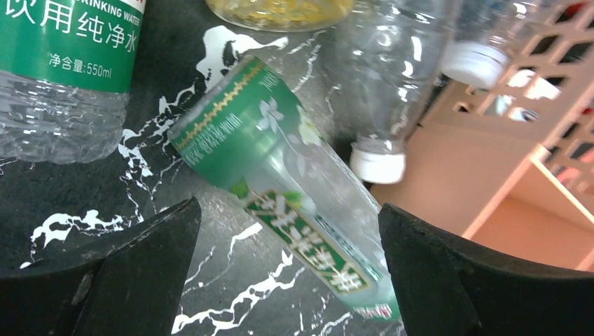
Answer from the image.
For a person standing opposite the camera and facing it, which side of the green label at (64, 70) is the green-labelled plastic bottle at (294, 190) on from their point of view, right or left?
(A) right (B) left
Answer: B
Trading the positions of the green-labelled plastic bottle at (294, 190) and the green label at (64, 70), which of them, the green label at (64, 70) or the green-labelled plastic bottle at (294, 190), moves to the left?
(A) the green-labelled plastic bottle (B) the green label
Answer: A
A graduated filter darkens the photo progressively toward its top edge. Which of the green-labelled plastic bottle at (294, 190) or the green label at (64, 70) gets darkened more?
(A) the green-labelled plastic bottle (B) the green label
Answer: B
